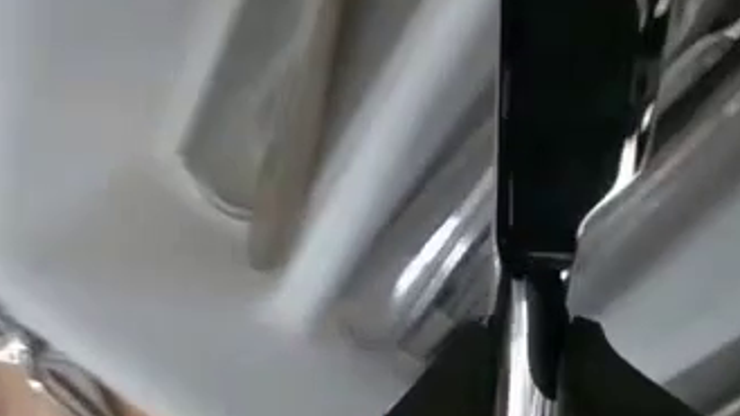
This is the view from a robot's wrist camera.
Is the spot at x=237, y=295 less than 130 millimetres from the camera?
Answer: no
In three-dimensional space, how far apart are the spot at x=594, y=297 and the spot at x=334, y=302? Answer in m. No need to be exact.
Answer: 0.06 metres
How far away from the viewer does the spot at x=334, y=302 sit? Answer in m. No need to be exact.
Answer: 0.17 metres
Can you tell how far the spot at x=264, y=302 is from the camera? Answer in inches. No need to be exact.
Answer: 7 inches
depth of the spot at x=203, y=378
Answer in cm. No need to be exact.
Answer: 17 centimetres
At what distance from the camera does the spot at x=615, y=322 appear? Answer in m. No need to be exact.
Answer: 0.15 metres
